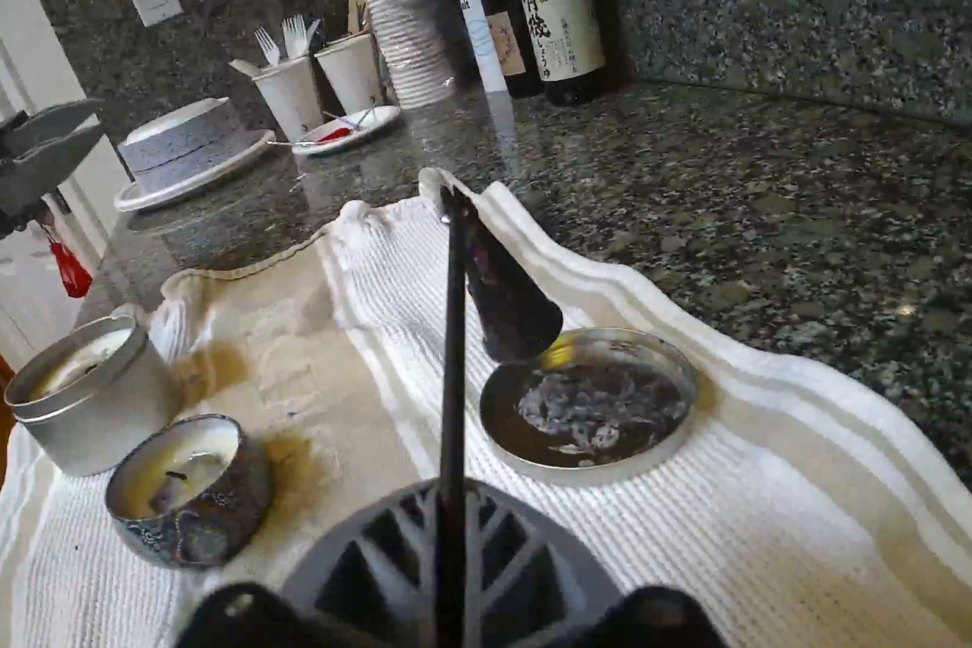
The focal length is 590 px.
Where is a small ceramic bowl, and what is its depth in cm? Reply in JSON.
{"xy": [217, 509], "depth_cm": 20.9}
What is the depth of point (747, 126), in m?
0.43
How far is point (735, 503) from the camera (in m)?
0.17
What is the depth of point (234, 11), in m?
0.94
